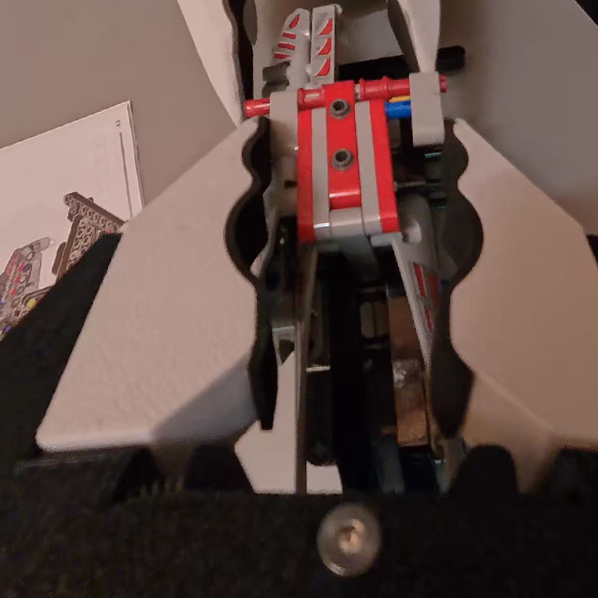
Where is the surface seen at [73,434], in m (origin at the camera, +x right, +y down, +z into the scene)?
(-0.026, 0.015, 0.071)

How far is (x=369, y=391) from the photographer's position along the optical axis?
0.143 meters

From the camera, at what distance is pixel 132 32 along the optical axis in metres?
0.277

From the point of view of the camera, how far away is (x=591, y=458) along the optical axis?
0.208 ft

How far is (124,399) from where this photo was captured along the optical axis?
2.91 inches

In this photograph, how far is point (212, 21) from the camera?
0.466 ft

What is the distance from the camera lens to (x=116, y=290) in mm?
88

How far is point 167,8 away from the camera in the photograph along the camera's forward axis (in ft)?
0.897

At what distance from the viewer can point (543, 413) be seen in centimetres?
6.7

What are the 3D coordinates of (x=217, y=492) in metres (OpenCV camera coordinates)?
(-0.008, 0.019, 0.061)

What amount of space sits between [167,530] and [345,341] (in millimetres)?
88

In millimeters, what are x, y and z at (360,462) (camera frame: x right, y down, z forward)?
(17, 39, 144)

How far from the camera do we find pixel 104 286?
88mm
